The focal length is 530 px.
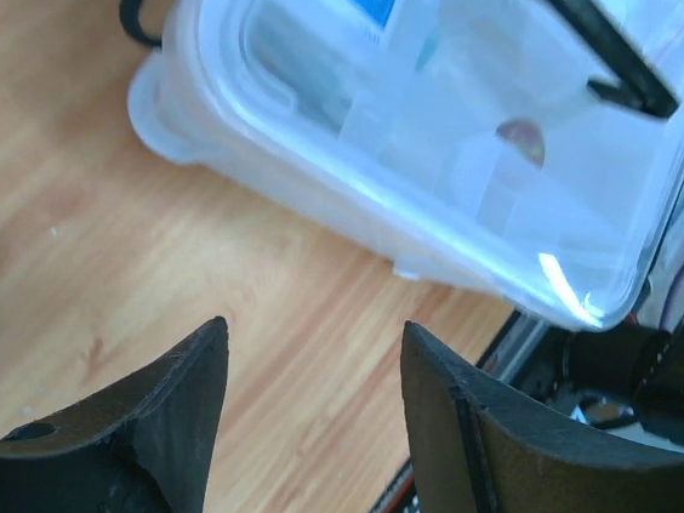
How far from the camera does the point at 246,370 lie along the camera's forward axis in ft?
0.932

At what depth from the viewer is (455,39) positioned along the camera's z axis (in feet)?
0.624

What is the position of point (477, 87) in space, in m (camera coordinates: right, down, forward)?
(0.050, -0.063, 0.199)

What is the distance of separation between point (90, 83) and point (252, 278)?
12.1 cm

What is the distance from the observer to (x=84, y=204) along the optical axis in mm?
234

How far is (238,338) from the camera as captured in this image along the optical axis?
0.279 m

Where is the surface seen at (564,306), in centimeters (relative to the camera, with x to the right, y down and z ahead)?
(8.9, 2.0, 21.4)

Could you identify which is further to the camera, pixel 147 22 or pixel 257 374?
pixel 257 374

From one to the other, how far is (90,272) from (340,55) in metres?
0.155

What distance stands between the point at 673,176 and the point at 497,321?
16.7cm

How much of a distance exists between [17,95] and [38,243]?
0.208 feet

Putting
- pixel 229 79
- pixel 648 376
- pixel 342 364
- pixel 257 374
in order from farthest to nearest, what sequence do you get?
pixel 648 376 → pixel 342 364 → pixel 257 374 → pixel 229 79

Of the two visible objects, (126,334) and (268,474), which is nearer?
(126,334)

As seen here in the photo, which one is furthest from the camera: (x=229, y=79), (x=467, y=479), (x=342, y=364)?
(x=342, y=364)

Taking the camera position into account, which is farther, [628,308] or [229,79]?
[628,308]

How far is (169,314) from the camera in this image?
259 millimetres

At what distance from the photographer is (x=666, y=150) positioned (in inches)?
9.62

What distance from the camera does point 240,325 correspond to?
28.0 cm

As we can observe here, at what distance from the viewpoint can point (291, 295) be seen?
0.295 metres

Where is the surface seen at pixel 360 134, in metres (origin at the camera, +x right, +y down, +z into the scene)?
(0.006, -0.039, 0.168)

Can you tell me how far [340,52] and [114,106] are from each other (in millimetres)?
127

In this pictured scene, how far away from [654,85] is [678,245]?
393 mm

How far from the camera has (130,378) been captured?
0.098 metres
